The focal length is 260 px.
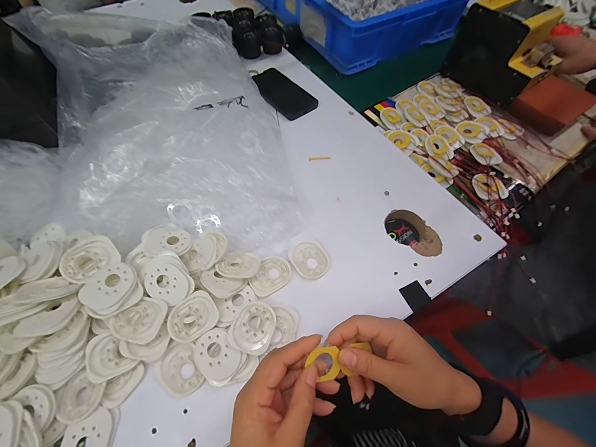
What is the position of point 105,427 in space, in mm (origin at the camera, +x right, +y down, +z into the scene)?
(-201, 213, 273)

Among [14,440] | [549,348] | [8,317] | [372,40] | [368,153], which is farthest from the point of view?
[372,40]

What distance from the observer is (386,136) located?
52.0cm

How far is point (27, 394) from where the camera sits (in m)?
0.268

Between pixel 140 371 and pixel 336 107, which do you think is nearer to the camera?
pixel 140 371

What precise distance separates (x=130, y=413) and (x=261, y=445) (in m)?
0.181

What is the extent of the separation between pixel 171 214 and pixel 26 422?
25.3cm

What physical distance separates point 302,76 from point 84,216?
0.497 metres

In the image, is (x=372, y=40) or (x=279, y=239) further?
(x=372, y=40)

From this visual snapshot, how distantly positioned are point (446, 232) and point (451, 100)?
1.177 feet

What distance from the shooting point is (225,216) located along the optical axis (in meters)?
0.392

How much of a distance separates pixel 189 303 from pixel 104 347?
0.098m

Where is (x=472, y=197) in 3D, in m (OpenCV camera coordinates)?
(0.301, -0.045, 0.450)

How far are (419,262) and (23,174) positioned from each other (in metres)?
0.575

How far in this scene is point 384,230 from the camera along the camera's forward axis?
0.392 m

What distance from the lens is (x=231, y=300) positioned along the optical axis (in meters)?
0.330

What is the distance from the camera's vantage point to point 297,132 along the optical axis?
50.7cm

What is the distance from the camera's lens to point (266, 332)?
1.016 ft

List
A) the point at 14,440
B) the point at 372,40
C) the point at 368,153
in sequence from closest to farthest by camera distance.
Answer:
1. the point at 14,440
2. the point at 368,153
3. the point at 372,40

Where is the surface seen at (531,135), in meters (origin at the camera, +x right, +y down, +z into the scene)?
(0.476, -0.181, 0.532)

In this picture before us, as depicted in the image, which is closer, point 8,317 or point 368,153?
point 8,317

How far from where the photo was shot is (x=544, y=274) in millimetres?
535

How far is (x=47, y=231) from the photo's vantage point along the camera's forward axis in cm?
38.5
